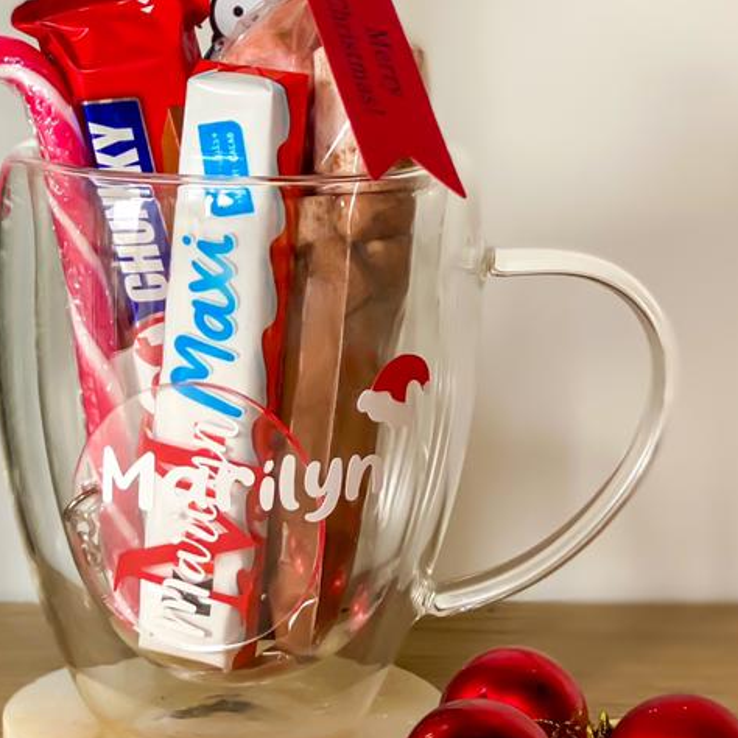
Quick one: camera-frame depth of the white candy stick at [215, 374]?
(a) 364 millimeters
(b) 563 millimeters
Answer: (b)
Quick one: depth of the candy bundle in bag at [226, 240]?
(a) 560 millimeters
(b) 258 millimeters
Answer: (a)
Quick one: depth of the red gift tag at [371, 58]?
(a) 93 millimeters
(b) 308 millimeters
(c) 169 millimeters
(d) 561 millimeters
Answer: (d)
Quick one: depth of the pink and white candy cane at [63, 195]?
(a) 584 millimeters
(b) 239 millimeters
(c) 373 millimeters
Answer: (a)
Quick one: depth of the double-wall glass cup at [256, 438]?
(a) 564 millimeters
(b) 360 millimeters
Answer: (a)
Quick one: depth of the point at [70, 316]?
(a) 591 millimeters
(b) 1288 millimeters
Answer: (a)
